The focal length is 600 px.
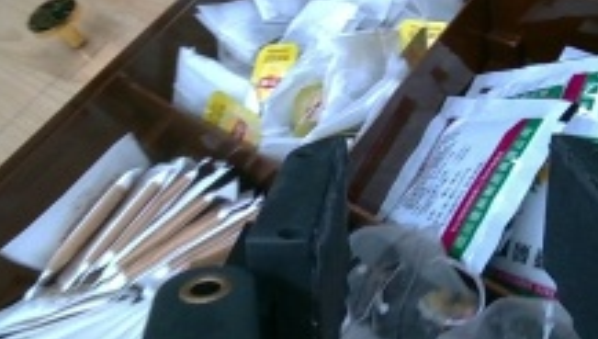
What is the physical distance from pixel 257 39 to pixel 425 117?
92 mm

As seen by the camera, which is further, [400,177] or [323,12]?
[323,12]

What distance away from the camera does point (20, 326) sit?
0.25 meters

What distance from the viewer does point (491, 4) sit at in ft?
0.86

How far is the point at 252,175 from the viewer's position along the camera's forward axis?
0.26 metres

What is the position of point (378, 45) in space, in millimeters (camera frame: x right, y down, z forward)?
(35, -55, 260)

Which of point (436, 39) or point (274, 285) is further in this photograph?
point (436, 39)

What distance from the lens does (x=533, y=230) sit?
7.98 inches

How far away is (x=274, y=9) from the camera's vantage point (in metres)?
0.30

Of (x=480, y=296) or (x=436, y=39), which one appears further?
(x=436, y=39)

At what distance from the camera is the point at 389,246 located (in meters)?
0.20

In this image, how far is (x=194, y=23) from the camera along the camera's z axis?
12.05 inches

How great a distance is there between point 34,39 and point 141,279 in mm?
259

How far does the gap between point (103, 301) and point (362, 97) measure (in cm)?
12.9

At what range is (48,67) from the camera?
410mm

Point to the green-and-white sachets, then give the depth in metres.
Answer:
[505, 152], 0.206 metres

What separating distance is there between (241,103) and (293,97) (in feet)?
0.10

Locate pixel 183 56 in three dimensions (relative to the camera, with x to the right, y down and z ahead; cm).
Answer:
(-5.4, -5.4, 29.5)
